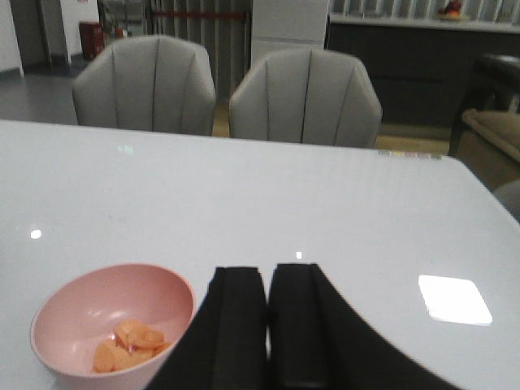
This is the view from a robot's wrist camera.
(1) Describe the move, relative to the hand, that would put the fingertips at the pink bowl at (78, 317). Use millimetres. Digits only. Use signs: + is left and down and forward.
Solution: (169, 173, 206)
